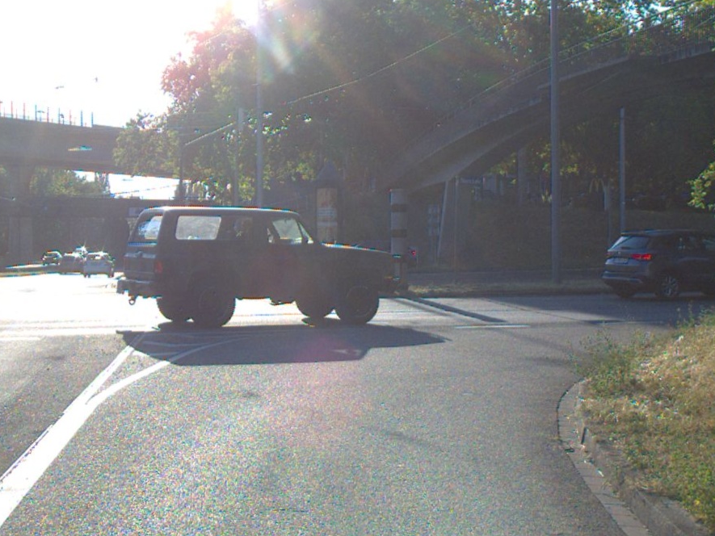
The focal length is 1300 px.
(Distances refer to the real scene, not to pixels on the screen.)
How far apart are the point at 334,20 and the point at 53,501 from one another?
71499 mm

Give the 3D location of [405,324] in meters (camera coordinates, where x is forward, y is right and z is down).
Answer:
(22.89, 0.84, 0.93)

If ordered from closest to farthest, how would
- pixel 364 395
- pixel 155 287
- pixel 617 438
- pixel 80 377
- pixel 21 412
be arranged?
pixel 617 438 < pixel 21 412 < pixel 364 395 < pixel 80 377 < pixel 155 287

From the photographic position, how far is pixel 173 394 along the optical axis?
12699mm

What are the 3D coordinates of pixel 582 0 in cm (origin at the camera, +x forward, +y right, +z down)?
(7597, 1295, -1473)

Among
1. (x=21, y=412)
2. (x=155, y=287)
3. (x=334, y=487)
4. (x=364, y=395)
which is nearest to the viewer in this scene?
(x=334, y=487)

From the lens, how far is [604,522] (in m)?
7.34

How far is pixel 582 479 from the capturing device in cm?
868

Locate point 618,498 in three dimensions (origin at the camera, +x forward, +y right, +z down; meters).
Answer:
(8.12, 1.59, 1.34)

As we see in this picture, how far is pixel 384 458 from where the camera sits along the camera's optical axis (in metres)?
9.25

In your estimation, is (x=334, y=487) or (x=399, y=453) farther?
(x=399, y=453)

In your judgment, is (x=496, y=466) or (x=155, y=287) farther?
(x=155, y=287)

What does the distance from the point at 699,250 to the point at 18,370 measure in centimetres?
2049

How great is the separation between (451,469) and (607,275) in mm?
22331

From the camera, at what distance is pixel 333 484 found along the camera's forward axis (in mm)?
8199

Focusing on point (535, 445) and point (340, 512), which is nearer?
point (340, 512)

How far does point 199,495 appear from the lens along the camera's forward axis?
7.81 m

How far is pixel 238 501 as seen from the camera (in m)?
7.61

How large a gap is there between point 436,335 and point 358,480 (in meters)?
11.8

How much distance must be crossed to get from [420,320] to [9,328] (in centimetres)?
741

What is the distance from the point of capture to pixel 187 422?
1069 centimetres

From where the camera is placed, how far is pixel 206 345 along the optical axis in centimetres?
1828

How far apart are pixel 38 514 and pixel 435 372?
8.82 m
